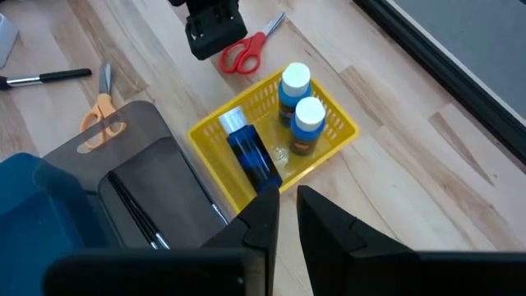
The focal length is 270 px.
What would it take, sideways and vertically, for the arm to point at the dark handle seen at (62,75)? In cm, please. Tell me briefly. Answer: Needs 29.9 centimeters left and 2.2 centimeters up to point at the dark handle seen at (62,75).
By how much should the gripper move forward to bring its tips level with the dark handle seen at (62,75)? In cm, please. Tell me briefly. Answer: 29.7 centimeters along the approach axis.
